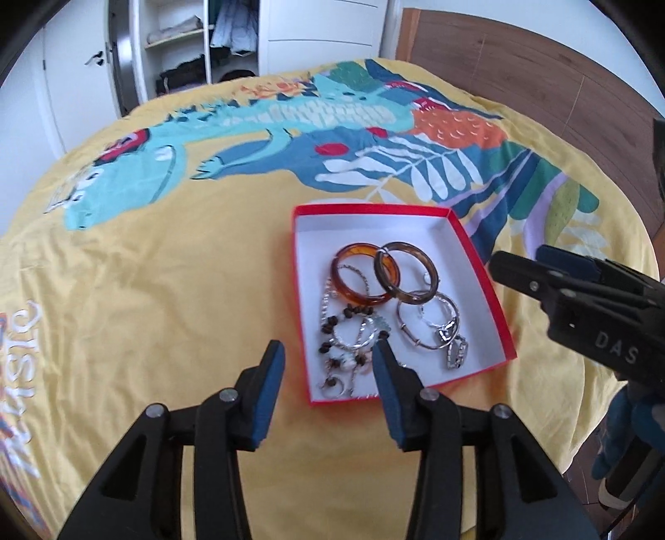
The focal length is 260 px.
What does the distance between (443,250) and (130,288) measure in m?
0.399

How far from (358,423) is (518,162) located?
1.790ft

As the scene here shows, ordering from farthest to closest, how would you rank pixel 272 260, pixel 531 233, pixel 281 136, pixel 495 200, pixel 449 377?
pixel 281 136
pixel 495 200
pixel 531 233
pixel 272 260
pixel 449 377

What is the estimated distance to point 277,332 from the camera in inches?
9.12

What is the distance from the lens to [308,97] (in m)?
0.626

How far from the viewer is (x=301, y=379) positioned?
209 mm

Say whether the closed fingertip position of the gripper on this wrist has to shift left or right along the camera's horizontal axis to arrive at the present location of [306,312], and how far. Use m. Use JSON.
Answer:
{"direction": "left", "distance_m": 0.022}

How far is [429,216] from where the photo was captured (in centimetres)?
30.7

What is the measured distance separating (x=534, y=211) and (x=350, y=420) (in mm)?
455

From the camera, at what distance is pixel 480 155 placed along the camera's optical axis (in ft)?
1.404

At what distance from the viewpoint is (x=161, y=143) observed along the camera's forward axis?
0.454 m

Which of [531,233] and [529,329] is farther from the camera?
[531,233]

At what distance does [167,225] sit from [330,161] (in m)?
0.271

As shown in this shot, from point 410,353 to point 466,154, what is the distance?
452mm

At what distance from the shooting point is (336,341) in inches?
9.13

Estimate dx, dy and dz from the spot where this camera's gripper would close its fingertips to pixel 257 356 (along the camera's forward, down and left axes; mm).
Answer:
(86, 34, 65)

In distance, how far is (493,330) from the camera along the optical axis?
230mm

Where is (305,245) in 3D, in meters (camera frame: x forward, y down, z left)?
(0.292, -0.040, 0.027)

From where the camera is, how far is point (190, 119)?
0.524m

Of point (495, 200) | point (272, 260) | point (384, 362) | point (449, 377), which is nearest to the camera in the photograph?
point (384, 362)

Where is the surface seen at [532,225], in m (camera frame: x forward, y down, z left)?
(0.335, -0.096, -0.357)

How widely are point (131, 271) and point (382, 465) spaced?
34.9 cm

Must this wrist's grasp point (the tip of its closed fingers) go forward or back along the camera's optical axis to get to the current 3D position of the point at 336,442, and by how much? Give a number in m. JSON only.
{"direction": "forward", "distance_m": 0.047}

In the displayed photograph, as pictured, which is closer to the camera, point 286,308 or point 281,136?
point 286,308

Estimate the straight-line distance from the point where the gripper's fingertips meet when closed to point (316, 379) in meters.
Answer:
0.096

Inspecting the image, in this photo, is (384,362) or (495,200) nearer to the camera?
(384,362)

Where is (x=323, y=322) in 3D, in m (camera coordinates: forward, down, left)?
(0.241, 0.040, 0.005)
